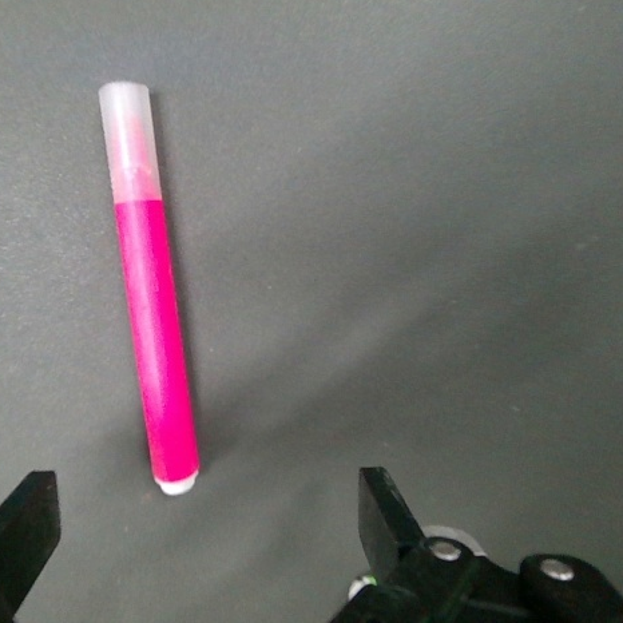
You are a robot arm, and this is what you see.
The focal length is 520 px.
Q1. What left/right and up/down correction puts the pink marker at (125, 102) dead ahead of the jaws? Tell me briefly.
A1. The offset is 2.7 centimeters left and 12.6 centimeters up.

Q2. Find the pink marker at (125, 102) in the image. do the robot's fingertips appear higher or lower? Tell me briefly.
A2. The robot's fingertips are lower in the image.

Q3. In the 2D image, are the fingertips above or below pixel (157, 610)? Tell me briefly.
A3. In the 2D image, the fingertips are above pixel (157, 610).

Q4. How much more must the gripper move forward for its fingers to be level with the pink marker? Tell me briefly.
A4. 0.9 centimeters along the approach axis.

